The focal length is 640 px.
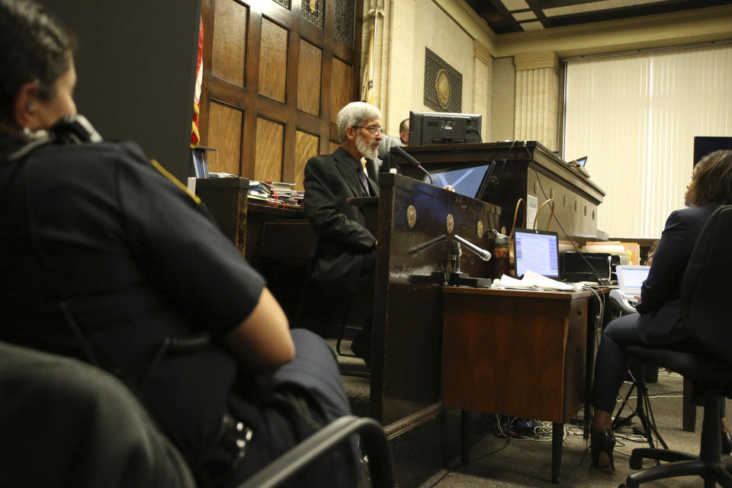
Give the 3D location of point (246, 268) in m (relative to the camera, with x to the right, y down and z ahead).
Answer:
(-0.15, 0.03, 0.81)

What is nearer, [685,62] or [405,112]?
[405,112]

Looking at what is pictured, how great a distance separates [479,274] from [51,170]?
7.53 feet

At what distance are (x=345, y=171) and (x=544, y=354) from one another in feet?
4.25

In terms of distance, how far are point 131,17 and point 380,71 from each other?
4808 millimetres

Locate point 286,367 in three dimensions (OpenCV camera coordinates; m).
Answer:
(-0.13, 0.20, 1.03)

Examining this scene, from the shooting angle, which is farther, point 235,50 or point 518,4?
point 518,4

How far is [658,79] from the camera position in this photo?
8.10 metres

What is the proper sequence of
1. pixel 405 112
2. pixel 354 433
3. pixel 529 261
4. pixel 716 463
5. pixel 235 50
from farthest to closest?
pixel 405 112
pixel 235 50
pixel 529 261
pixel 716 463
pixel 354 433

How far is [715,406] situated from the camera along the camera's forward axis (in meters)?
2.12

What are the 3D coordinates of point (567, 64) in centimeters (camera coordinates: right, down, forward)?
(274, -244, 862)

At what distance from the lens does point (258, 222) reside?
10.6 ft

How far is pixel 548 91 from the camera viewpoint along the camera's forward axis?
8.40 meters

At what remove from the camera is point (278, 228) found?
324cm

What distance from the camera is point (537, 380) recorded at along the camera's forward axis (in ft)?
7.13

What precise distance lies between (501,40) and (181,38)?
8014 millimetres

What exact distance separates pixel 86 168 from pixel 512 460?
2.17m

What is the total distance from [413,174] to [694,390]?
5.69 ft

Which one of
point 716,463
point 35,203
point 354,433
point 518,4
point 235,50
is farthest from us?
point 518,4

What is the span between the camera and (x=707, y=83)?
310 inches

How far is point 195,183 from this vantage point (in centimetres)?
231

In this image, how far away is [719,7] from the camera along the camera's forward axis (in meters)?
7.57

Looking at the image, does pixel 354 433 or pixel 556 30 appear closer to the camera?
pixel 354 433
